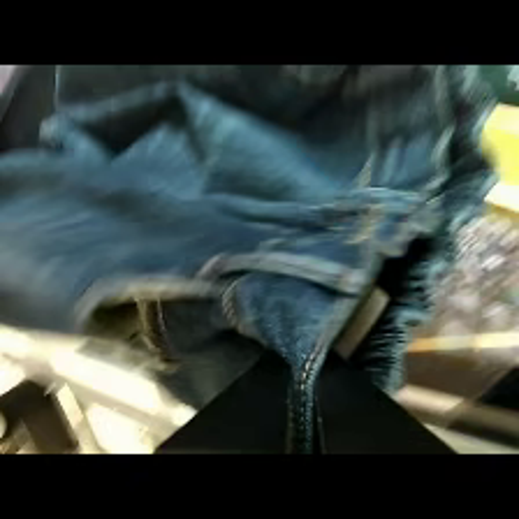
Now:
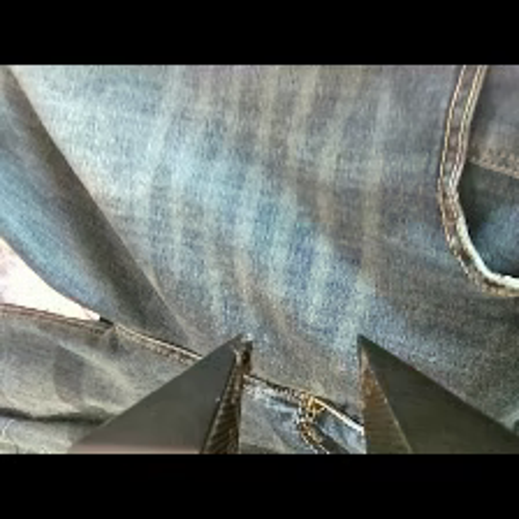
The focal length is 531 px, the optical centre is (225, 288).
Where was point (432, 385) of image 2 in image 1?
on the gripper
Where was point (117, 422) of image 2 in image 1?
on the gripper
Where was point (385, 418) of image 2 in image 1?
on the gripper
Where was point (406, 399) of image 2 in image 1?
on the gripper
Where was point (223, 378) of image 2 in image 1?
on the gripper
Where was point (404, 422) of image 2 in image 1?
on the gripper
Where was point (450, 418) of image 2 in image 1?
on the gripper
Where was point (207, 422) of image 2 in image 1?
on the gripper
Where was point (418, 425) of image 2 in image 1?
on the gripper
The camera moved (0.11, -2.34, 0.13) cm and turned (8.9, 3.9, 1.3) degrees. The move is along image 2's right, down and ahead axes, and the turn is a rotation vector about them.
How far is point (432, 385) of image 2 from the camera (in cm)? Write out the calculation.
In image 1: it moves with the camera, so can't triangulate
Depth ≈ 12.5 cm
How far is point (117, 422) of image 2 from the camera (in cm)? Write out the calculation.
In image 1: it moves with the camera, so can't triangulate
Depth ≈ 10.9 cm
